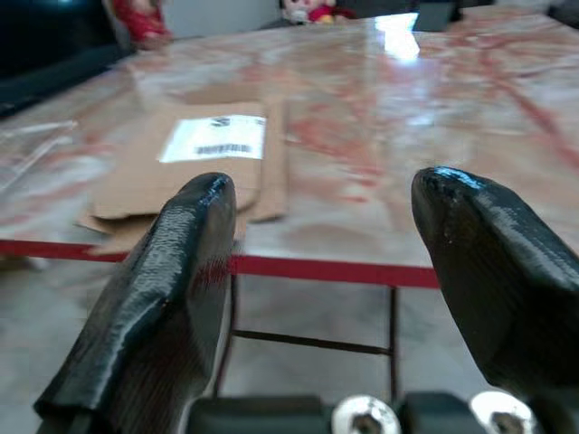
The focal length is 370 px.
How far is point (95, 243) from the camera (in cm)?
26.4
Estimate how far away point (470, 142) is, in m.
0.307
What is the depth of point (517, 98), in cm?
36.3
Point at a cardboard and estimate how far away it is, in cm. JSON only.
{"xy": [133, 193], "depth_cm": 28.8}
